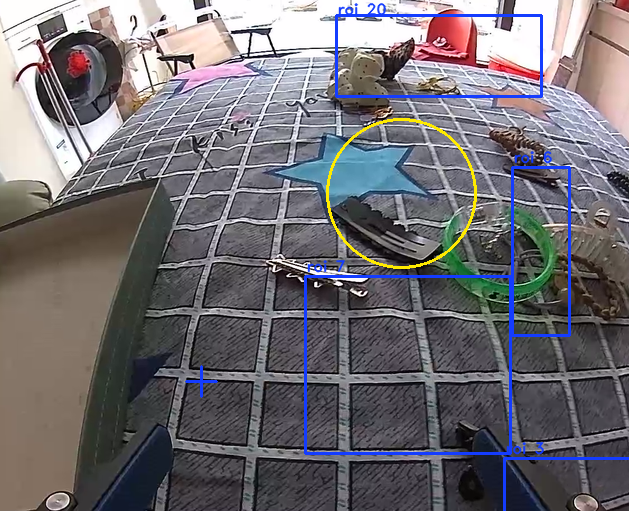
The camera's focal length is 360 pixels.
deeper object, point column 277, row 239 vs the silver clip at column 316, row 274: Point column 277, row 239
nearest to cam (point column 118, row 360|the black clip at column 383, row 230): Point column 118, row 360
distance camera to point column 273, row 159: 31.7 cm
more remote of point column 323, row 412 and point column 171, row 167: Point column 171, row 167
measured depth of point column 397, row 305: 19.9 cm
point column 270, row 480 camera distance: 13.6 cm
